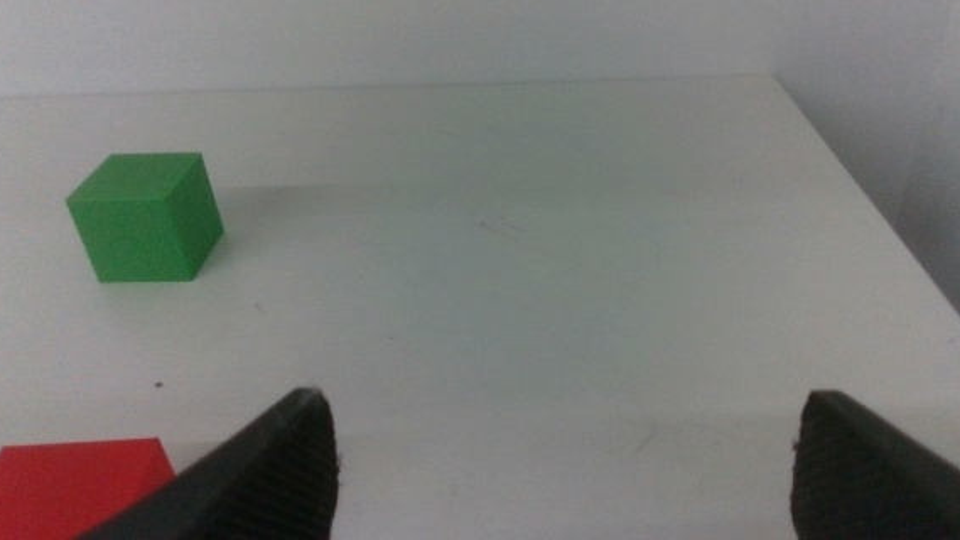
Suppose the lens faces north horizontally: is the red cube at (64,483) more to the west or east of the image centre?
west
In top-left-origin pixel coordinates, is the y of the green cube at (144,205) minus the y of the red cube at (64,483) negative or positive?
negative
